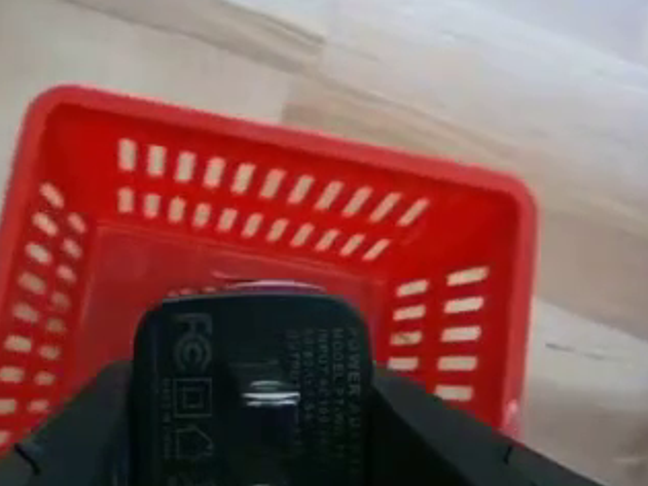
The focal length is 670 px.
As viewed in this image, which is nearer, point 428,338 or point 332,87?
point 428,338

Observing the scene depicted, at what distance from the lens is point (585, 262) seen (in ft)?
0.747

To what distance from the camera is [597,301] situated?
0.226m

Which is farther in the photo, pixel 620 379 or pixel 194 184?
pixel 620 379

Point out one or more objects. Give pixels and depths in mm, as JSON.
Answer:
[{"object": "black charger cube", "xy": [249, 410], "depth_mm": 88}, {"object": "red basket", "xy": [87, 307], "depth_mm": 181}]

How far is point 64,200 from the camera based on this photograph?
0.520 feet

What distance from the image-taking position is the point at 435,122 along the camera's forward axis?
225 mm

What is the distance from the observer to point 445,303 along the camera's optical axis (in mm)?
179

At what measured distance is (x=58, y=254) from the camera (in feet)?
0.528

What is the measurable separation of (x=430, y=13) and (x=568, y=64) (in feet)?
0.160

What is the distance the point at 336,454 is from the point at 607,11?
21.2 cm

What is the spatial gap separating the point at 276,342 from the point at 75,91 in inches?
3.19

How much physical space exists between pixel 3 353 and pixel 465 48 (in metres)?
0.174

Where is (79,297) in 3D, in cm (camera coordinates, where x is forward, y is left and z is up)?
(17.9, 6.9, -1.5)

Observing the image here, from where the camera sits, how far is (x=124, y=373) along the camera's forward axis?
0.304 feet

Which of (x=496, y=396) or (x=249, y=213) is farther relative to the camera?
(x=249, y=213)

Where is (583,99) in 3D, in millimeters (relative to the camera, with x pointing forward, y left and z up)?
(240, -82, 46)

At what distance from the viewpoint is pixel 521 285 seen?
0.521ft
